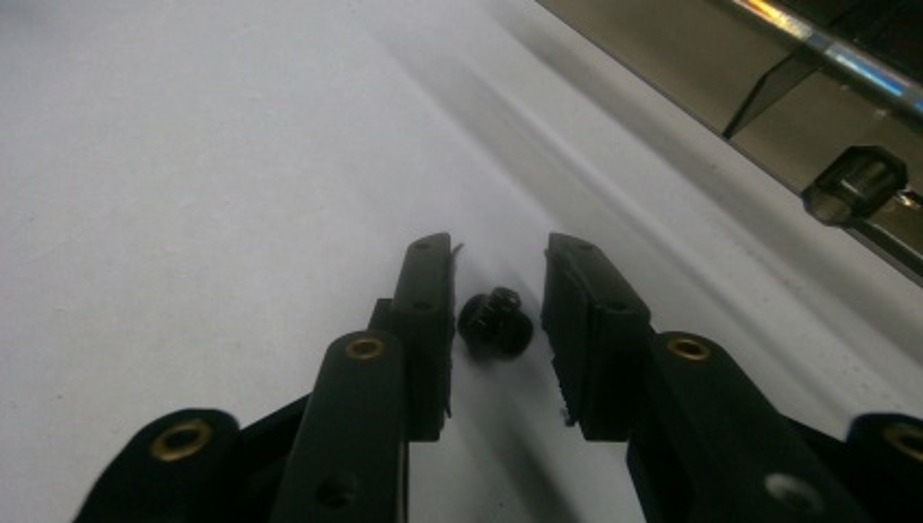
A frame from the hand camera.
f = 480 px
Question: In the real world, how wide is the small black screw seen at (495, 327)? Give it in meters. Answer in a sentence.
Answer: Edge to edge, the small black screw seen at (495, 327) spans 0.014 meters.

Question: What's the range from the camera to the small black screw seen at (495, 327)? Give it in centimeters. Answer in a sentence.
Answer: From where the picture was taken, the small black screw seen at (495, 327) is about 10.5 centimeters away.

